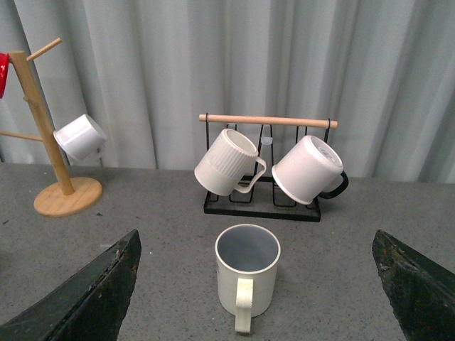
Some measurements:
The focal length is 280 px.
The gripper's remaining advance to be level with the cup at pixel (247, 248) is 22.3 cm.
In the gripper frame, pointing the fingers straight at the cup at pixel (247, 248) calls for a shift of 1.9 cm right and 22.6 cm down.
